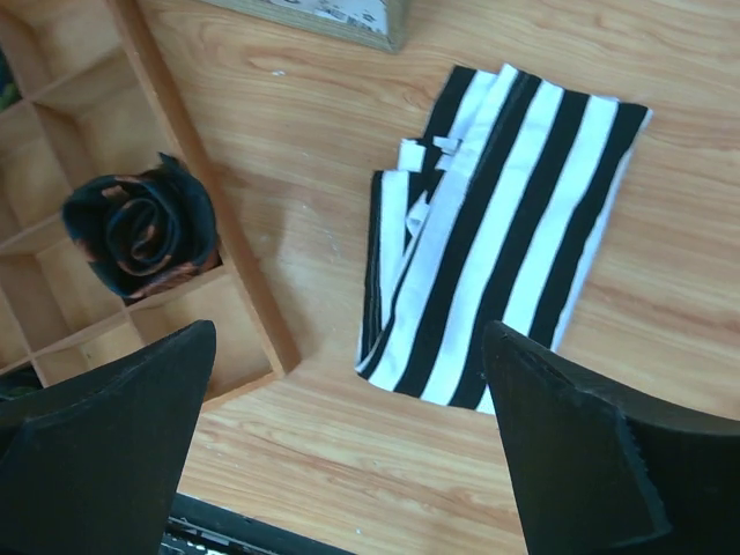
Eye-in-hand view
Operator: Robot self-check: advance 30 centimeters in gripper direction; still short of the striped cloth @ (497, 254)?
Robot: no
Operator: Estimate how far the striped cloth @ (497, 254) sits to the left or right of the gripper tips.
Robot: right 9.6 centimeters
